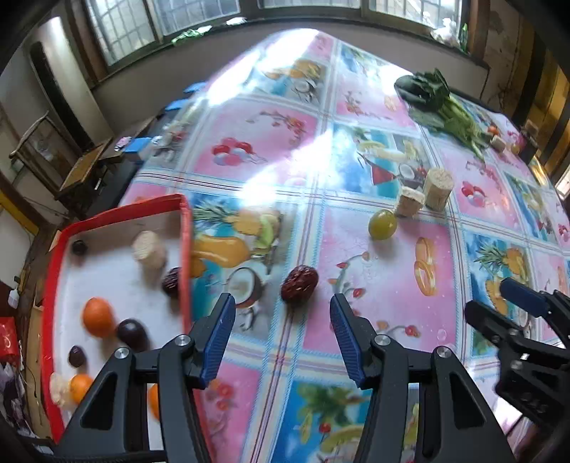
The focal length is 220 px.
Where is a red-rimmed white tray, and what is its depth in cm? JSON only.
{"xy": [107, 272], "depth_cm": 17.3}
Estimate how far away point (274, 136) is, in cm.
23.9
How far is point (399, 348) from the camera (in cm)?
6.9
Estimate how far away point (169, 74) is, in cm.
94.5
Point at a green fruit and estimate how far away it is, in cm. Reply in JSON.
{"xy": [383, 224], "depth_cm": 16.0}
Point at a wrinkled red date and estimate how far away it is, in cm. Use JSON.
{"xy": [299, 283], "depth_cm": 14.6}
